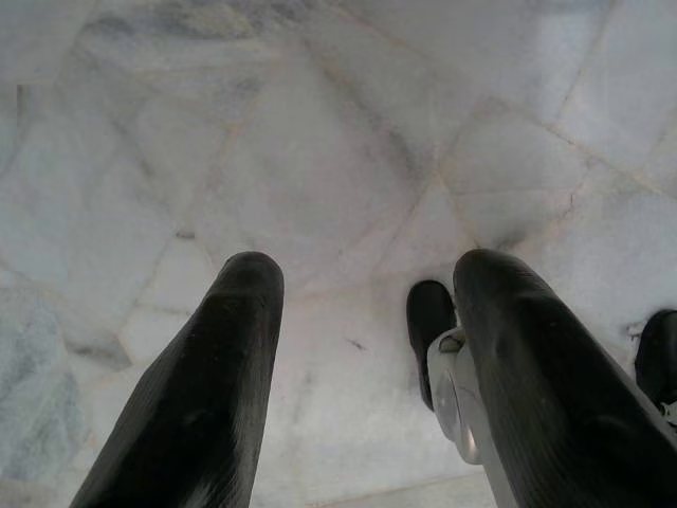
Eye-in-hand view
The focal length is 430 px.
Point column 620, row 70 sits 63 centimetres from the camera.
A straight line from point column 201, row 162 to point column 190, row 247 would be 14 centimetres long.
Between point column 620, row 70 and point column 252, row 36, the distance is 56 centimetres.
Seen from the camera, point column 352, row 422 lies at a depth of 66 centimetres.
